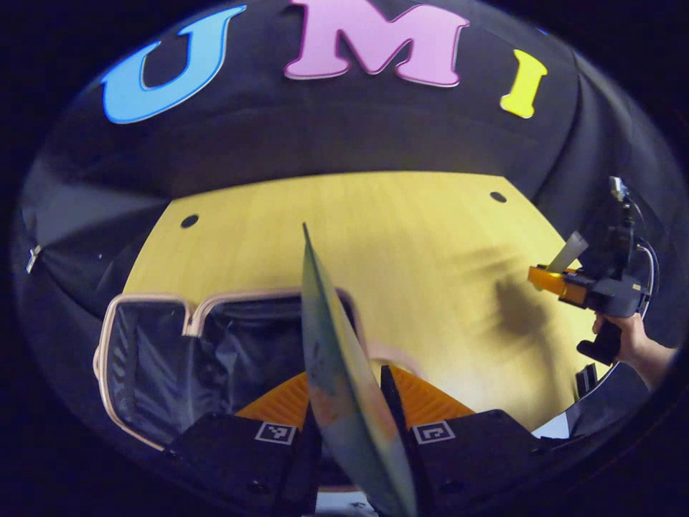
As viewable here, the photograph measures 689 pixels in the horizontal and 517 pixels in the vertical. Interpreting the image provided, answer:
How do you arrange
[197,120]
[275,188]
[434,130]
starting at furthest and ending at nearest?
1. [275,188]
2. [434,130]
3. [197,120]

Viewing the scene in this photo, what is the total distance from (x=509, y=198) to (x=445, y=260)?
0.388m

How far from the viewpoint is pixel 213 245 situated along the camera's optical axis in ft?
1.444

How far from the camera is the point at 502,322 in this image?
11.96 inches

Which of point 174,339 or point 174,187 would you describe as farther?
point 174,187

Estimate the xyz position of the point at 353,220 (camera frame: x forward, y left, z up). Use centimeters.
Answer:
(46.8, -1.8, 9.0)

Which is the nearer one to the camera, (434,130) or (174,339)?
(174,339)

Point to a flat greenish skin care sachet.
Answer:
(334, 330)

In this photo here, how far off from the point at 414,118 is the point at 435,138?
0.084 m

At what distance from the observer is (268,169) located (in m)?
0.522

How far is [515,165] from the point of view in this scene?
528 millimetres

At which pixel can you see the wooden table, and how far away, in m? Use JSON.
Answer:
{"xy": [413, 237], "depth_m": 0.433}

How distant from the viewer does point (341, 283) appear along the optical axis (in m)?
0.366

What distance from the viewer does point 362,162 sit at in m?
0.534

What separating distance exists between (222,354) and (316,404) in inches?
10.45

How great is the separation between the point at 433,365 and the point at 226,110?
0.641 meters

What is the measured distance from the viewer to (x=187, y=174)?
47.1 cm

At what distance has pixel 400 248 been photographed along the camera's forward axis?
16.35 inches

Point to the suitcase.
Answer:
(147, 352)

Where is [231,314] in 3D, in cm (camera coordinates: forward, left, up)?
(29.0, 16.2, -9.0)
